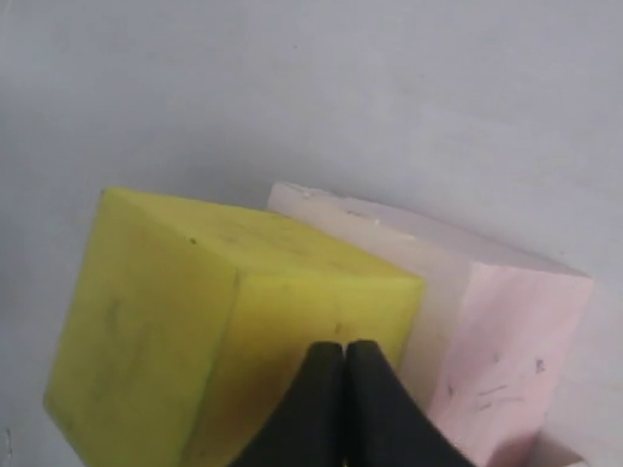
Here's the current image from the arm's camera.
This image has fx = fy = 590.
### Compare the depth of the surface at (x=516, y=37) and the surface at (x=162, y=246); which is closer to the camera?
The surface at (x=162, y=246).

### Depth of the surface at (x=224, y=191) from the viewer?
Around 0.349m.

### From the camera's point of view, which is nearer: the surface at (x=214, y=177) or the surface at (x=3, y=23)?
The surface at (x=214, y=177).

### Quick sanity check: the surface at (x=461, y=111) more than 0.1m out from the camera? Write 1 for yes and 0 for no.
1

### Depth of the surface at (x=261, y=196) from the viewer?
Around 0.324m.

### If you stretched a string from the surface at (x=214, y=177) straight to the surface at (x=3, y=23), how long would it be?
Around 0.471m.

